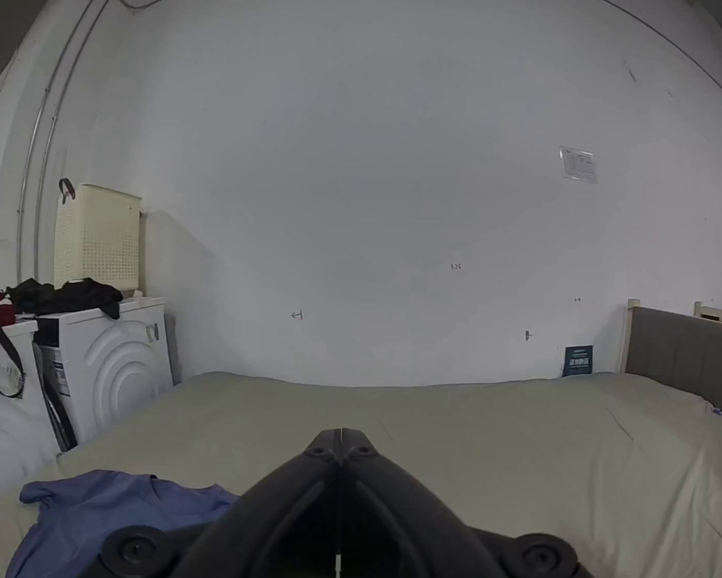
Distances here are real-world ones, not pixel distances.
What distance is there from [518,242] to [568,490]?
0.96 m

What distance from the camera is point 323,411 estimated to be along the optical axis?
852 millimetres

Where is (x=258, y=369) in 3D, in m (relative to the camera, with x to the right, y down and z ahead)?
(-0.447, 0.349, 1.194)

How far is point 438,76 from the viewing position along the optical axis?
111.0 cm

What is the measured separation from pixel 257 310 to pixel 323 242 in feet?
1.32

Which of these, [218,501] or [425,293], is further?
[425,293]

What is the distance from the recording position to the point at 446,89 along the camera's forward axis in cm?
111.1

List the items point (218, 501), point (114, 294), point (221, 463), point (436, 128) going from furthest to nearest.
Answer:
point (436, 128) > point (114, 294) > point (221, 463) > point (218, 501)

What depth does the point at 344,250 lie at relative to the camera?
1.16 metres

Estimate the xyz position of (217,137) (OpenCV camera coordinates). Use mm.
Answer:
(-664, -731, 1167)

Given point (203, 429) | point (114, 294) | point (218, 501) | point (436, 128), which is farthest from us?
point (436, 128)

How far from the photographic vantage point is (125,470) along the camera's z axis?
423mm

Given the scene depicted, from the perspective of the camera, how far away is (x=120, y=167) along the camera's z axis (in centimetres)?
119.6

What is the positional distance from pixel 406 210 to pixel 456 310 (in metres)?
0.44

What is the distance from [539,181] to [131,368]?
183.1 cm

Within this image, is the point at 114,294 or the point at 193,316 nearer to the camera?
the point at 114,294

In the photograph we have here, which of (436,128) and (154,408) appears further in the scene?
(436,128)

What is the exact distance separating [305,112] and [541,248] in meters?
1.18

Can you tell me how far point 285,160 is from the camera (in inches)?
45.57

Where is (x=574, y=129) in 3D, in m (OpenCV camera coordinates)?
(1.062, -0.807, 1.080)

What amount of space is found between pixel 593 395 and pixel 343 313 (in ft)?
3.43

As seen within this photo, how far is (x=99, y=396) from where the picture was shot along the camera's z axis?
665 millimetres

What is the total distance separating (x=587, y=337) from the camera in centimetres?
111.5
